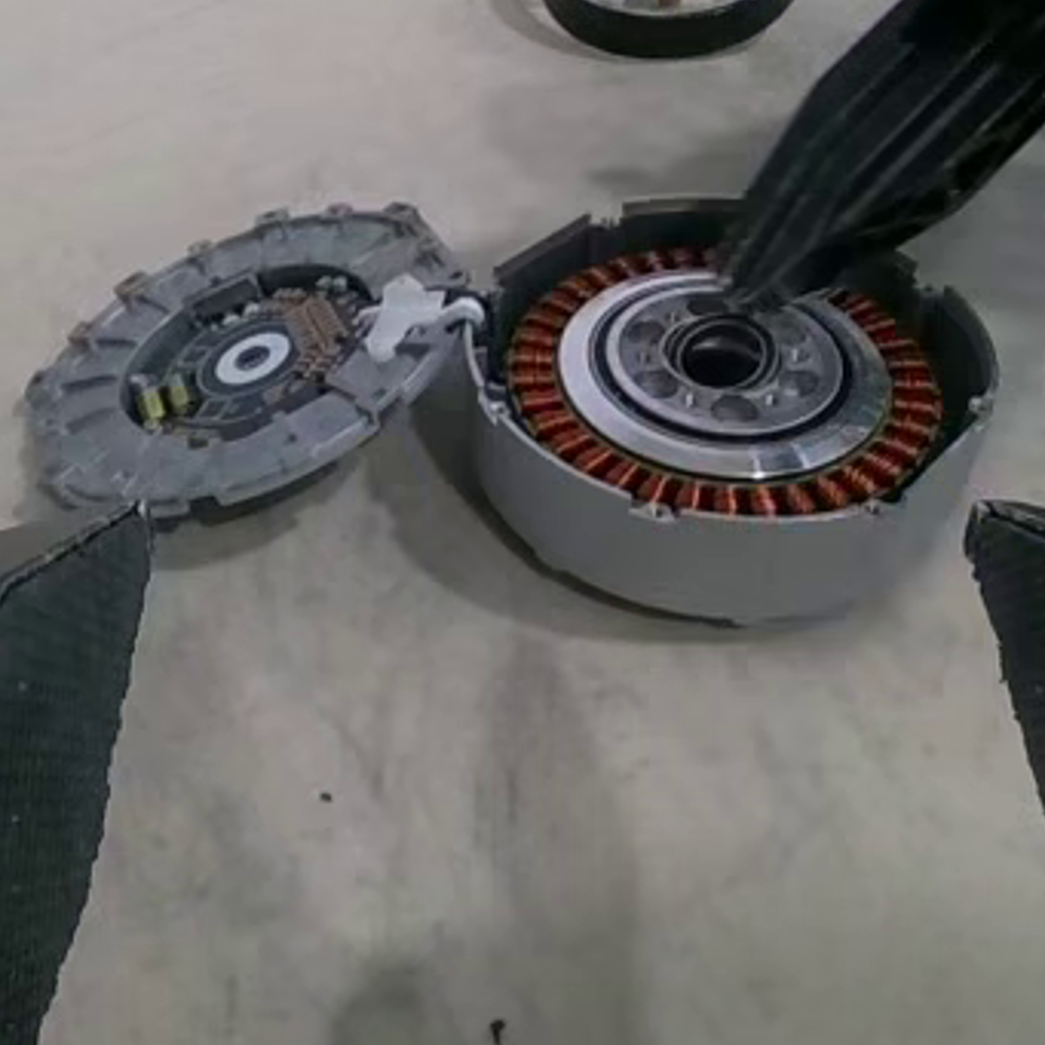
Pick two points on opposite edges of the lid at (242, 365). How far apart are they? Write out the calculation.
Real size ≈ 8.8 cm
Edges: (38, 463), (456, 263)
Size in the image = sqrt((456 - 38)^2 + (463 - 263)^2) = 463 px
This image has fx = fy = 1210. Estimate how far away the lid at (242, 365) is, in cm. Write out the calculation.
Distance = focal length * real size / size in the image = 1210 * 8.8 / 463 = 23.0 cm
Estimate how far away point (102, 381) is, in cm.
23.8
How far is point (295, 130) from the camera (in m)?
0.329
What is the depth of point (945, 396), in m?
0.207
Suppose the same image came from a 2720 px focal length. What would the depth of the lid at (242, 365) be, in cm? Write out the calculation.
Distance = focal length * real size / size in the image = 2720 * 8.8 / 463 = 51.7 cm
